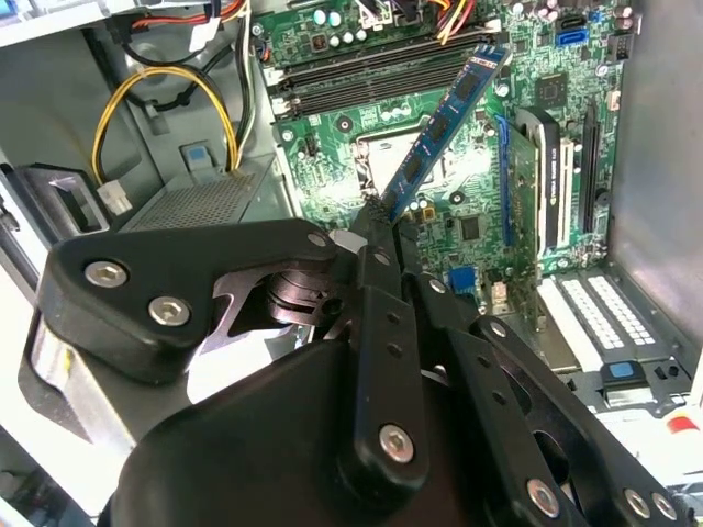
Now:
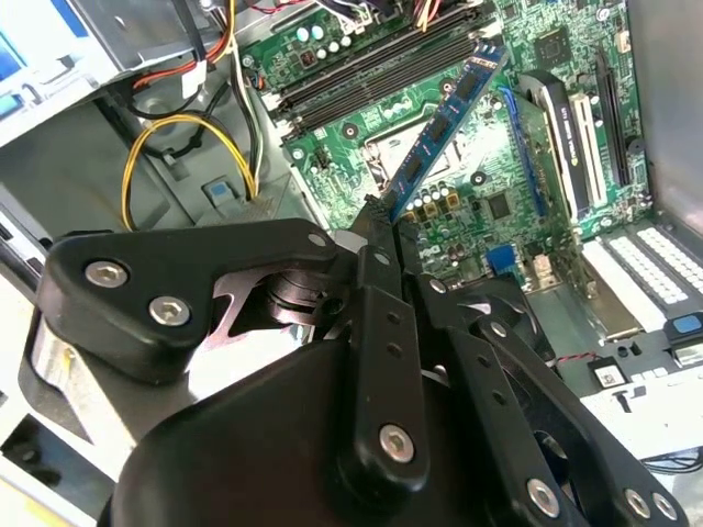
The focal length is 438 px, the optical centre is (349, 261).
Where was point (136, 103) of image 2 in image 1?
[132, 44]
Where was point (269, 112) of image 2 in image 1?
[268, 87]
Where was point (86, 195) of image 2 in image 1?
[57, 129]
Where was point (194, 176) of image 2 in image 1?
[174, 134]
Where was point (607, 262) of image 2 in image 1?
[558, 301]
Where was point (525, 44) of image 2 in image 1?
[527, 80]
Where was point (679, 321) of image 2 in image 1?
[614, 366]
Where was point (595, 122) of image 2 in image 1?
[574, 168]
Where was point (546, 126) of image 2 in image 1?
[535, 162]
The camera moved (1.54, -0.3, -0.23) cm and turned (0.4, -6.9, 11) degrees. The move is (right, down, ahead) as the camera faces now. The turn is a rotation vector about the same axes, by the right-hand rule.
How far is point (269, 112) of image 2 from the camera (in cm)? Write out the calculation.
In image 1: (268, 87)
Lens distortion: small
Without the rotation = (268, 87) rotated by (-0.4, 6.9, -11) degrees = (291, 107)
Disparity in x = 291 - 269 = 22 px
Pixels from centre = 291 - 349 = -58 px
Depth = (focal length * move right - pixels from centre * move ahead) / disparity = (438 * 1.54 - (-58) * (-0.23)) / 22 = (674.52 - 13.34) / 22 = 661.18 / 22 = 30.1 cm
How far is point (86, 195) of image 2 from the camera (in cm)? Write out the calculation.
In image 1: (57, 129)
Lens distortion: small
Without the rotation = (57, 129) rotated by (-0.4, 6.9, -11) degrees = (110, 191)
Disparity in x = 110 - 86 = 24 px
Pixels from centre = 110 - 349 = -239 px
Depth = (focal length * move right - pixels from centre * move ahead) / disparity = (438 * 1.54 - (-239) * (-0.23)) / 24 = (674.52 - 54.97) / 24 = 619.55 / 24 = 25.8 cm
